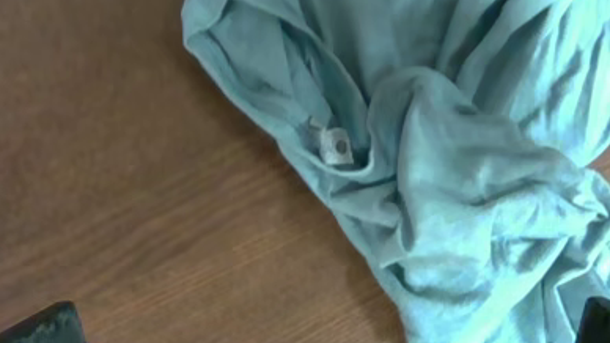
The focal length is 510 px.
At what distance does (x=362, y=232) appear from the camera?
0.252 meters

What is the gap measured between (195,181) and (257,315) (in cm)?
7.3

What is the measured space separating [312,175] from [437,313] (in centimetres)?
8.9

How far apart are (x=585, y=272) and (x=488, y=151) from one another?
87 mm

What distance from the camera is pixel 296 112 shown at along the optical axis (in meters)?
0.260

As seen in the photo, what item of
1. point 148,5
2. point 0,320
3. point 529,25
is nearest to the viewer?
point 0,320

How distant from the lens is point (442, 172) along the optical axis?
0.784 feet

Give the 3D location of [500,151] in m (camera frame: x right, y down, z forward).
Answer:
(0.096, -0.010, 0.245)

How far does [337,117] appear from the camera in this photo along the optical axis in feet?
0.894

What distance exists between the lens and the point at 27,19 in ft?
0.902

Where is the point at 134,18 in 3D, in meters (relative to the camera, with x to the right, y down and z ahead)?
(-0.094, -0.085, 0.285)

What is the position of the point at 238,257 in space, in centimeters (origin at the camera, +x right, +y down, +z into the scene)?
(-3.2, 4.2, 25.5)

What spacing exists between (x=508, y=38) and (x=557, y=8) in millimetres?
46

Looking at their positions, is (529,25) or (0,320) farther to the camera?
(529,25)

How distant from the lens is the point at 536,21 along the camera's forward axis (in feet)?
1.033

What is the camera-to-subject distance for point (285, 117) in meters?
0.257

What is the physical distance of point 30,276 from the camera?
0.239 meters

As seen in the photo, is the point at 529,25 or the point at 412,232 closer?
the point at 412,232

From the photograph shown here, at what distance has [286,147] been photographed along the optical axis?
25.5 centimetres

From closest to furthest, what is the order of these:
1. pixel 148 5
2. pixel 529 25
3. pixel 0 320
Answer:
pixel 0 320 < pixel 148 5 < pixel 529 25

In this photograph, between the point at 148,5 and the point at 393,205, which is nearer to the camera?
the point at 393,205

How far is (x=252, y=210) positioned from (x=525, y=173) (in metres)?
0.137

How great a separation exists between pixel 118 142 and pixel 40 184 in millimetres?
41
